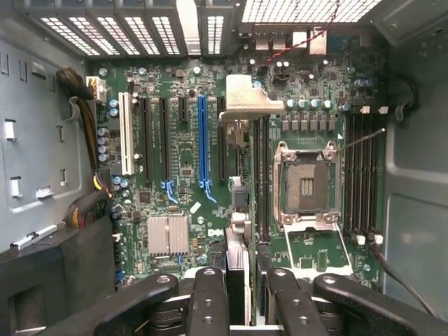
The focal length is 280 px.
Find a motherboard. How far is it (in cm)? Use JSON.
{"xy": [185, 168], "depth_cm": 30.5}
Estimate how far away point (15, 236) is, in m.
0.181
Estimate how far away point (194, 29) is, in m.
0.228
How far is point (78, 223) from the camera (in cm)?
23.6
